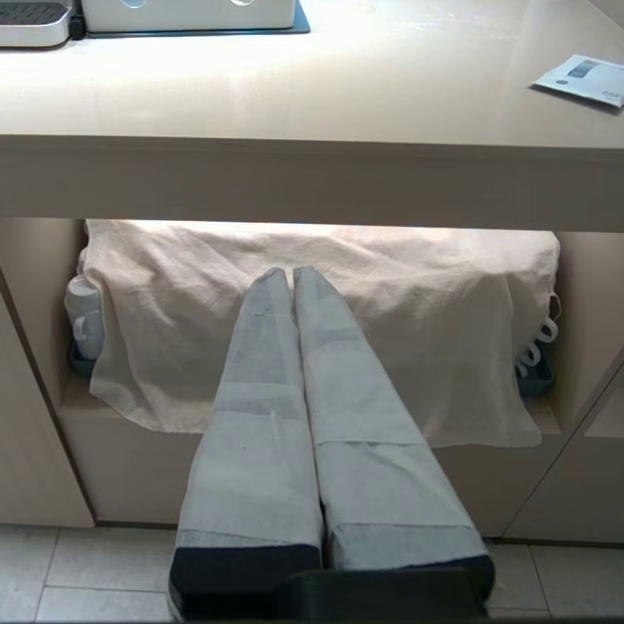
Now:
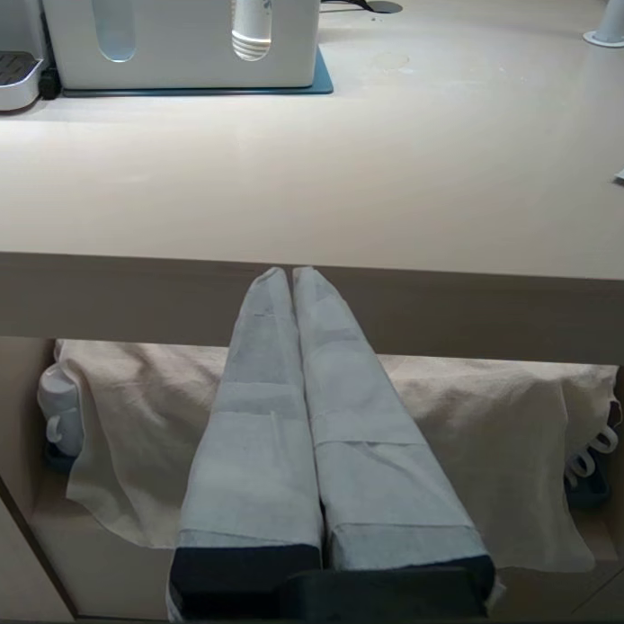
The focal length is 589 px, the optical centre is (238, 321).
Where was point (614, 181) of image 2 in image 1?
[530, 86]
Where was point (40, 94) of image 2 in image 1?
[70, 35]
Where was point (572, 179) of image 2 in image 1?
[496, 86]
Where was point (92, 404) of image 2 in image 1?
[111, 307]
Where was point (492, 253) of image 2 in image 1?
[428, 132]
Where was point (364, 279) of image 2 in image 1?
[334, 157]
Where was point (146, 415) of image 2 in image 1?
[158, 316]
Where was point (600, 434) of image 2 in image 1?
[543, 326]
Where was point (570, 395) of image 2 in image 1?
[514, 287]
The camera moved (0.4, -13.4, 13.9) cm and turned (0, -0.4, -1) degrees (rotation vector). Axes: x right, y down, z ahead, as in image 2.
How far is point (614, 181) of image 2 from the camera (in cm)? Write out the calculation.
In image 1: (530, 86)
Lens distortion: small
Corrected for the turn = (530, 86) rotated by (0, 0.4, 1) degrees = (539, 90)
Parallax in y = 90 - 181 = -91 px
Pixels from centre = 90 - 321 = -231 px
Depth = (focal length * move down - pixels from centre * move ahead) / parallax = (589 * (-13.4) - (-231) * 13.9) / (-91) = (-7892.6 - (-3210.9)) / (-91) = -4681.7 / (-91) = 51.4 cm
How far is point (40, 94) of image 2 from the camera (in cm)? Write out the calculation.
In image 1: (70, 35)
Lens distortion: small
Corrected for the turn = (70, 35) rotated by (0, 0.4, 1) degrees = (79, 33)
Parallax in y = 33 - 94 = -61 px
Pixels from centre = 33 - 321 = -288 px
Depth = (focal length * move down - pixels from centre * move ahead) / parallax = (589 * (-13.4) - (-288) * 13.9) / (-61) = (-7892.6 - (-4003.2)) / (-61) = -3889.4 / (-61) = 63.8 cm
